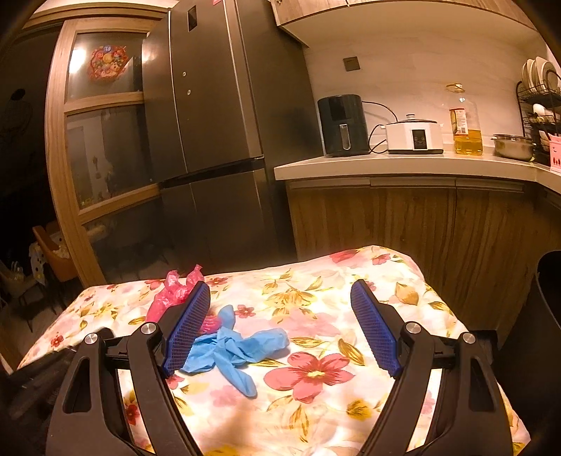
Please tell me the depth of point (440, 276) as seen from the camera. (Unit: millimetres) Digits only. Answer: 622
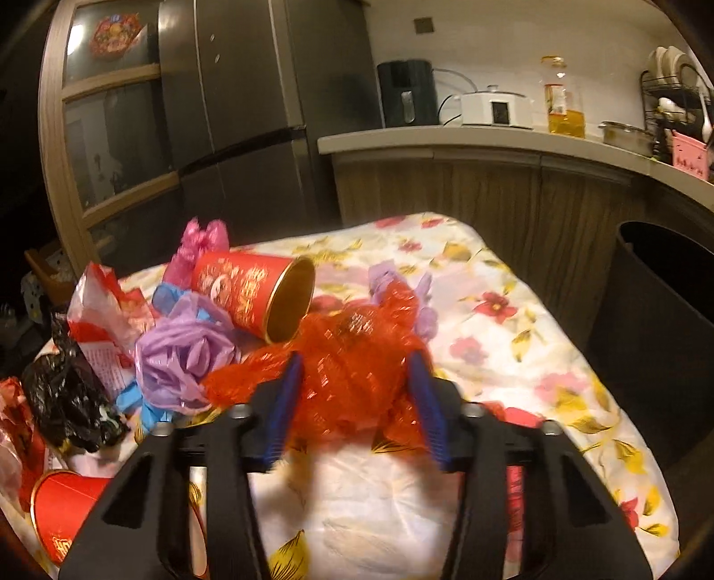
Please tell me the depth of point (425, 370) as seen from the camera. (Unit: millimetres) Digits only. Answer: 104
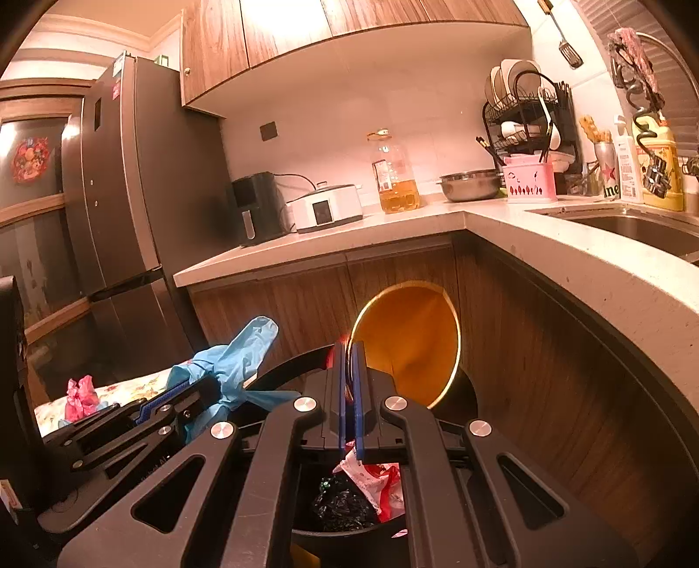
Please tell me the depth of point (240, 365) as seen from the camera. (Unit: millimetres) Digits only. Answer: 165
